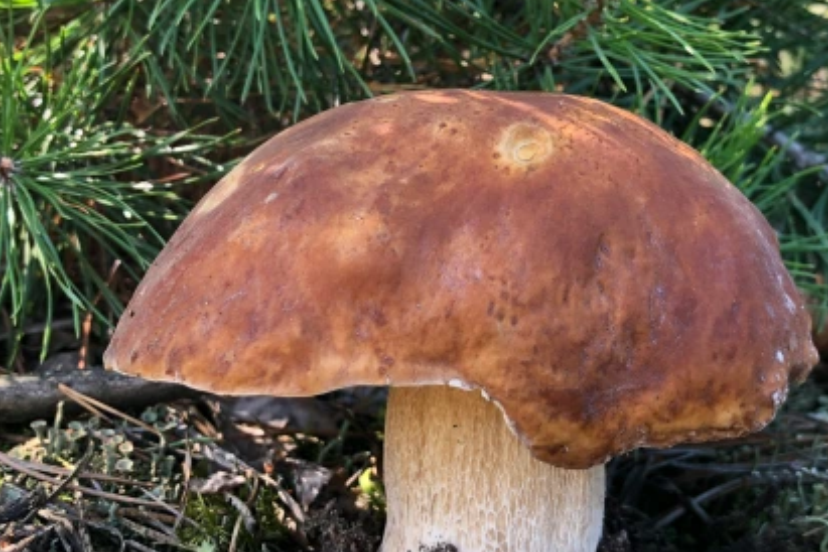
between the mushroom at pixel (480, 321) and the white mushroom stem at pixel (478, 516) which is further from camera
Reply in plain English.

The white mushroom stem, it's more distant.

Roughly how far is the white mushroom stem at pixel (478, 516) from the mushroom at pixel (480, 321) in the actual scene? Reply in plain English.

About 0.067m.

